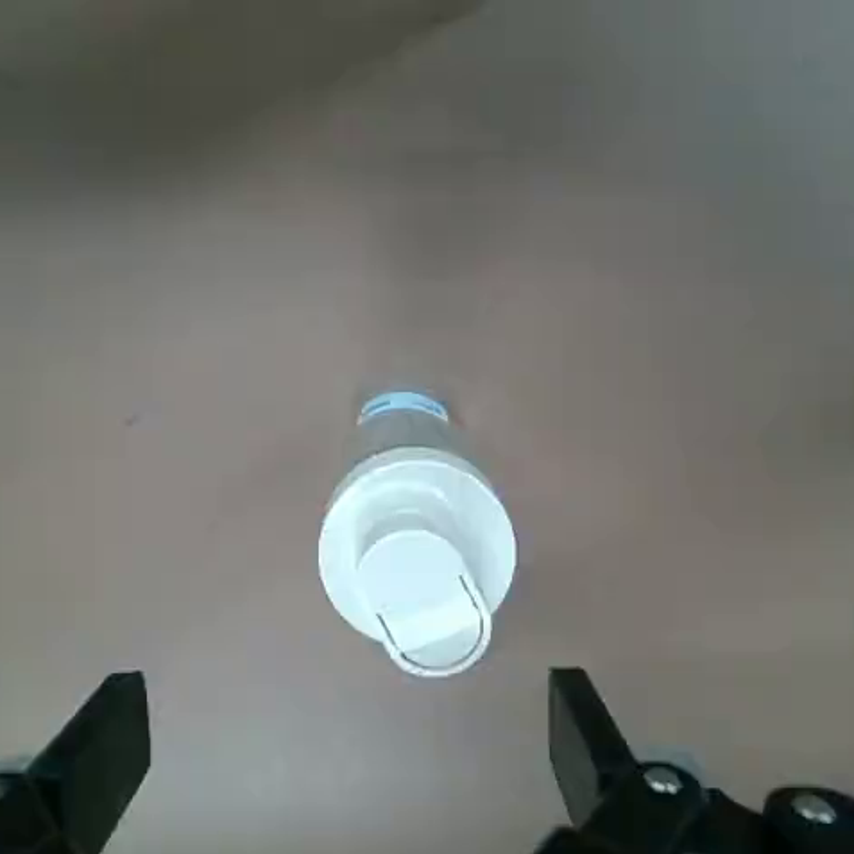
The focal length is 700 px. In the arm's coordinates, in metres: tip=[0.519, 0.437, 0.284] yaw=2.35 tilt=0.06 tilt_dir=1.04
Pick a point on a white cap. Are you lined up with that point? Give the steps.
White cap: at (416, 541)
Spot straight below the gripper: (361, 593)
Error right in the picture ≈ 0.015 m
Error up in the picture ≈ 0.024 m
Picture right, in the arm's axes = (cos(yaw), sin(yaw)) = (cos(2.35), sin(2.35)) = (-0.703, 0.711)
Picture up, in the arm's axes = (-sin(yaw), cos(yaw)) = (-0.711, -0.703)
Move = error right * picture right + error up * picture up = 0.015 * (-0.703, 0.711) + 0.024 * (-0.711, -0.703) = (-0.028, -0.006) m
Target = tip + move = (0.519, 0.437) + (-0.028, -0.006) = (0.491, 0.431) m
Distance to move = sqrt((-0.028)^2 + (-0.006)^2) = 0.029 m
Lined up (within 0.02 m)? 0.029 >= 0.02, so no
